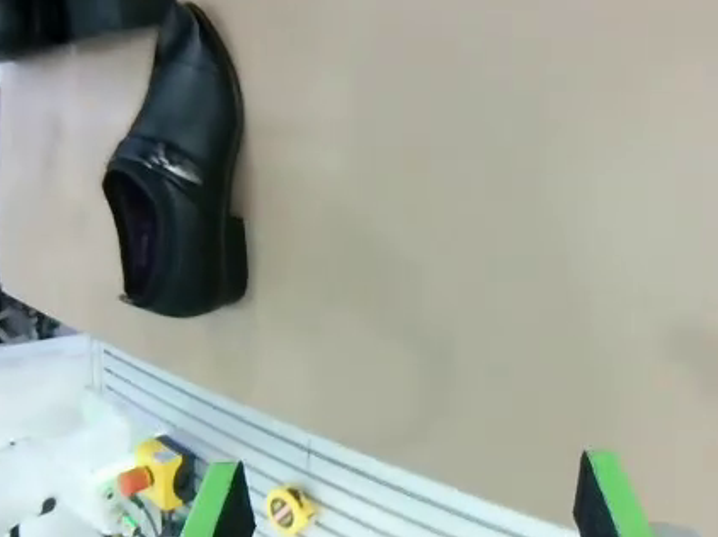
Depth of the spot at 662,286 from the viewer?
[A] 652 mm [B] 310 mm
=> B
Judging by depth only, is the spot at 507,242 nearer to the viewer than the spot at 199,2?
[A] No [B] Yes
=> B
Estimate the camera's range to the spot at 256,155.
[A] 336 mm [B] 495 mm
=> B
what's the real distance the spot at 199,2 to the spot at 46,306
[A] 932 mm [B] 486 mm
=> B
